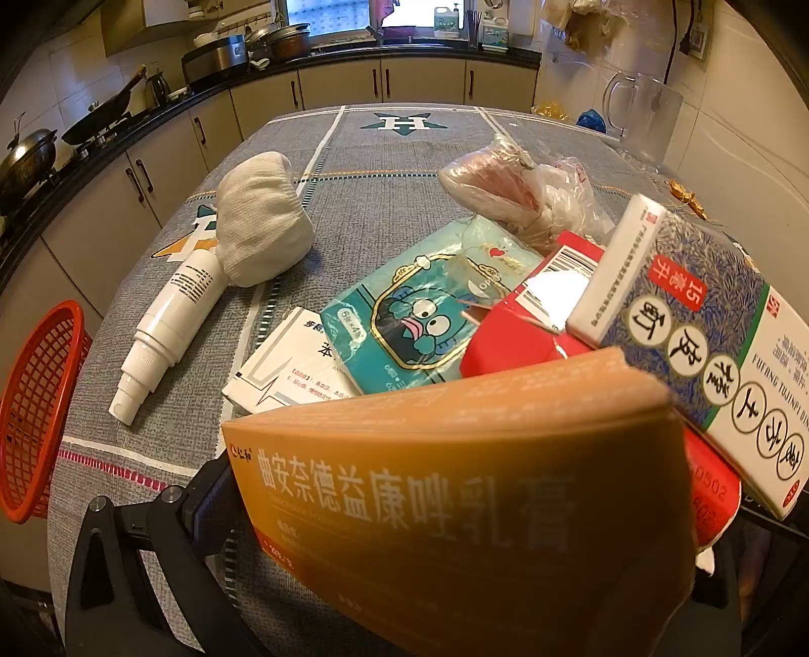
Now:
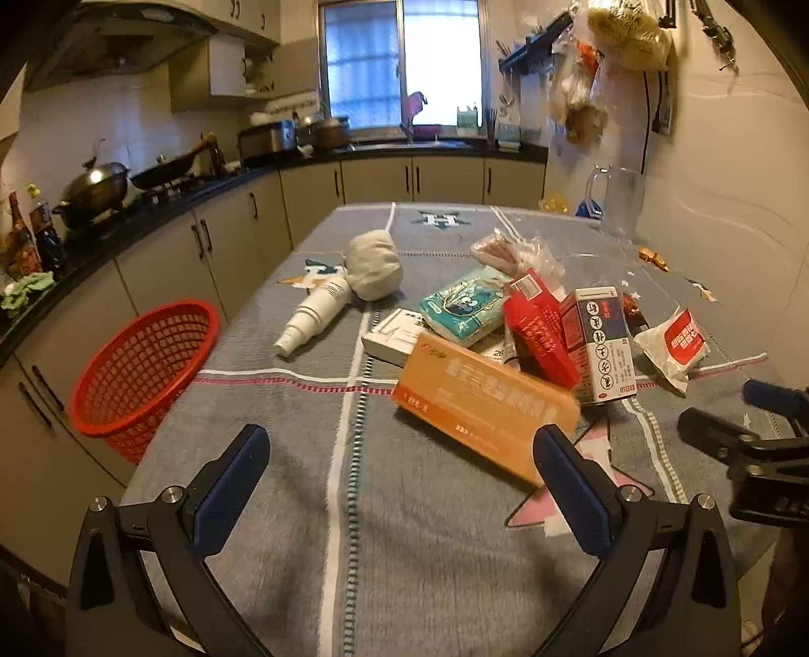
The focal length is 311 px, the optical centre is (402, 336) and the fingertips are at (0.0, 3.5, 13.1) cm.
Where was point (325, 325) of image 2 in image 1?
[184, 348]
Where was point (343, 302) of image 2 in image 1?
[213, 295]
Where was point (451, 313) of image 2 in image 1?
[387, 349]
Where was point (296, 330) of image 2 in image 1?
[130, 379]
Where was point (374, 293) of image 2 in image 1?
[260, 273]
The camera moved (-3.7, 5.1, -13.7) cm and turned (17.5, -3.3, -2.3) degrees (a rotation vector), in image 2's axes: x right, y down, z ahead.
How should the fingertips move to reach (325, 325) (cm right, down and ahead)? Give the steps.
Same point in image 1: (184, 348)
Lens distortion: too large to triangulate
Estimated depth: about 26.5 cm
Right of the camera = (x - centre x) * depth / focal length = (325 - 402) * 26.5 / 311 = -6.6 cm
Down from the camera = (y - centre y) * depth / focal length = (325 - 336) * 26.5 / 311 = -0.9 cm
From the fingertips = (right, down, depth) - fingertips = (-6.6, -0.9, 26.5) - (0.0, 3.5, 13.1) = (-6.6, -4.4, 13.4) cm
If I closed now, would that point be between the fingertips? no
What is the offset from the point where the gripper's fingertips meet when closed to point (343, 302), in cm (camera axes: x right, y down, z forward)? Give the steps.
Same point in image 1: (213, 295)
Lens distortion: too large to triangulate
Estimated depth: about 28.2 cm
Right of the camera = (x - centre x) * depth / focal length = (343 - 402) * 28.2 / 311 = -5.3 cm
Down from the camera = (y - centre y) * depth / focal length = (302 - 336) * 28.2 / 311 = -3.1 cm
From the fingertips = (right, down, depth) - fingertips = (-5.3, -3.1, 28.2) - (0.0, 3.5, 13.1) = (-5.3, -6.6, 15.1) cm
If I closed now, would that point be between the fingertips? no
